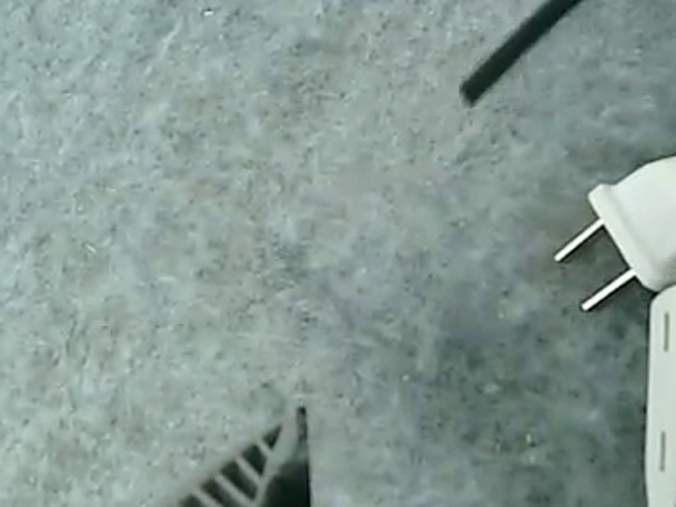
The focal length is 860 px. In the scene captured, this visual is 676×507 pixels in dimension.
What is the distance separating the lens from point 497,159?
18.0 centimetres

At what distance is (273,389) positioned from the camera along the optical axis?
185mm

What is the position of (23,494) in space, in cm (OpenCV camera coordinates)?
(-7.2, 5.5, 20.1)

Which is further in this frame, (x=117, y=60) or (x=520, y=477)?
(x=117, y=60)

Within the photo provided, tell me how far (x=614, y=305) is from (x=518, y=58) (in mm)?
57

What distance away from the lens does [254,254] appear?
0.195 m

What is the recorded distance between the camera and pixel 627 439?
156 mm

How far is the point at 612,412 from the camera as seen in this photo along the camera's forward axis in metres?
0.159

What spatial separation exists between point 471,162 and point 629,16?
44mm

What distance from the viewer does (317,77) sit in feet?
0.657

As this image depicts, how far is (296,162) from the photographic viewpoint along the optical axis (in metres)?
0.197

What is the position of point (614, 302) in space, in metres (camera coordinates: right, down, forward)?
(0.054, 0.009, 0.164)

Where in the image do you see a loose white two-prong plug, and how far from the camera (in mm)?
(669, 206), 152 mm

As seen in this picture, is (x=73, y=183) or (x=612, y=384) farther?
(x=73, y=183)

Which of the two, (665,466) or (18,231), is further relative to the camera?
(18,231)

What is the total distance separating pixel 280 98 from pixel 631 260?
90 mm

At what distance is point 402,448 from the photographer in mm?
172

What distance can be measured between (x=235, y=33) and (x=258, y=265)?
0.059 meters
